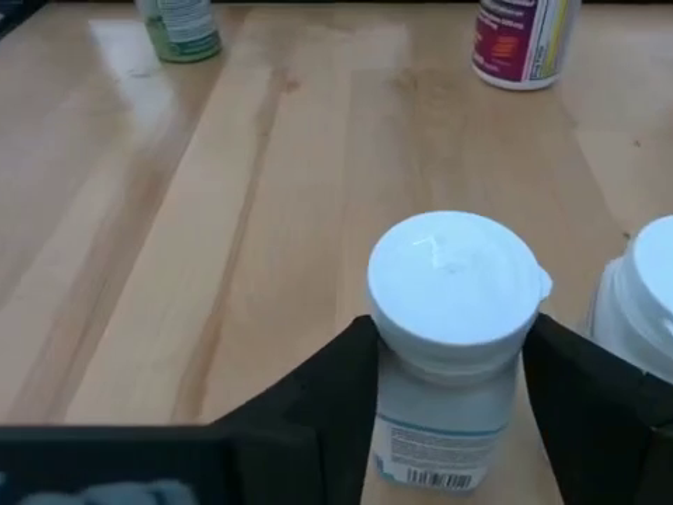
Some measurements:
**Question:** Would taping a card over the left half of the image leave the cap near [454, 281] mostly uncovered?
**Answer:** yes

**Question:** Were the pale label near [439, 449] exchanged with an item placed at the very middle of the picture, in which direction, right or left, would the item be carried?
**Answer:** right

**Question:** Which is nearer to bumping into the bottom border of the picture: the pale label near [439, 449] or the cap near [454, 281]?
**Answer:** the pale label

